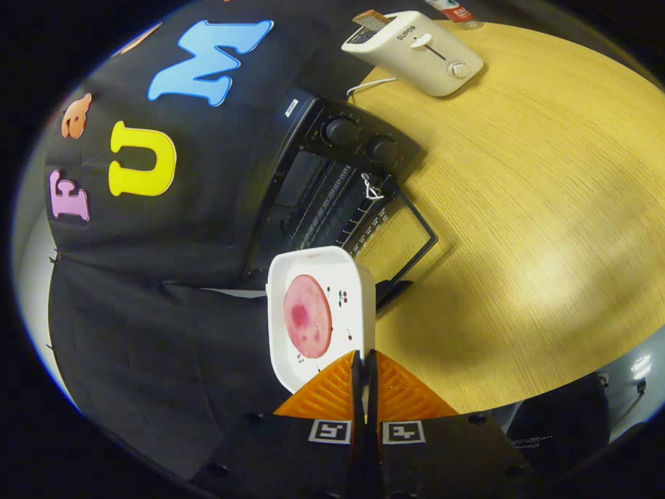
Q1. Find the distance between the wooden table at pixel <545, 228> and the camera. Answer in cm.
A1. 16.6 cm

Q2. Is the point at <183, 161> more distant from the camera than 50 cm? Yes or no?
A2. yes

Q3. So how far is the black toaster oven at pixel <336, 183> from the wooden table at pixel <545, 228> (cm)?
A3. 29.5 cm

